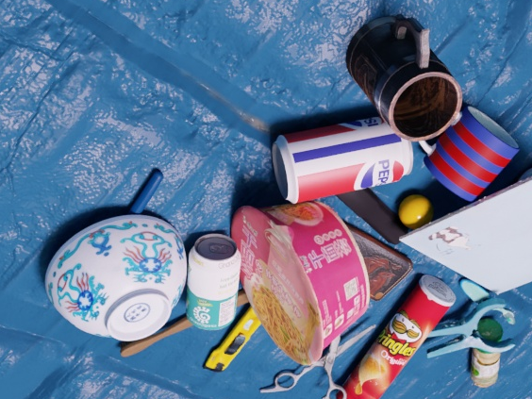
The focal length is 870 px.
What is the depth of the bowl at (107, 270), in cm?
87.4
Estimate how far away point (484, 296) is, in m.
1.16
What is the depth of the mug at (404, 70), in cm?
81.9
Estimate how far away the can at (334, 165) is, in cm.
88.7
